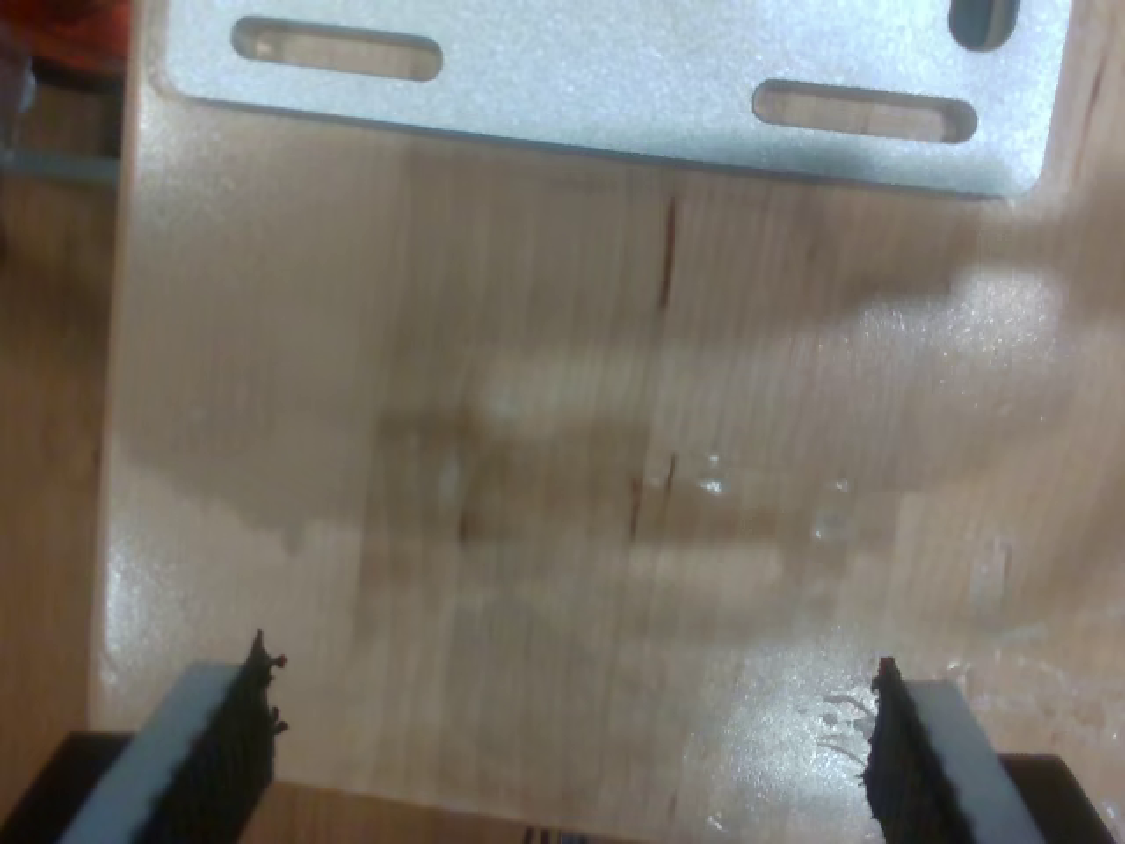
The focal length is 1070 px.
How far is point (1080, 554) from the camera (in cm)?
16.9
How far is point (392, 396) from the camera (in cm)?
17.4
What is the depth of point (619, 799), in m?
0.18
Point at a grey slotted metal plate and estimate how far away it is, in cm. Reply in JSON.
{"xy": [616, 80], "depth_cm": 16.1}
